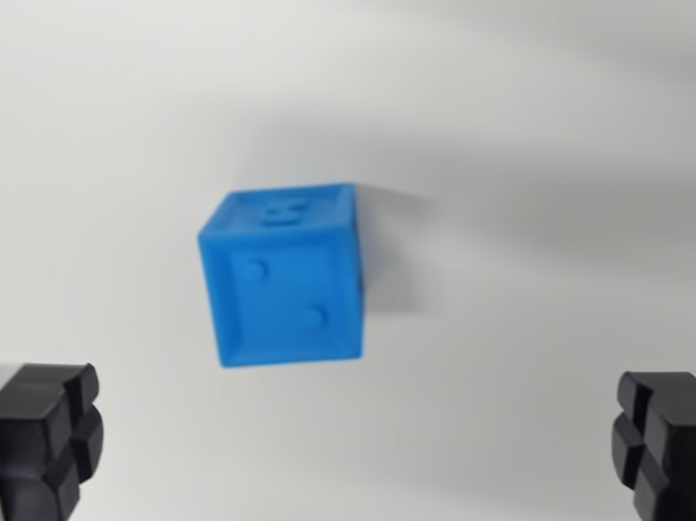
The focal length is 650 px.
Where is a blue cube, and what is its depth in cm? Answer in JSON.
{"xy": [279, 247], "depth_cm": 23.1}
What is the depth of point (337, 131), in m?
0.266
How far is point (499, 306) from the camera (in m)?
0.291
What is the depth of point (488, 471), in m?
0.319
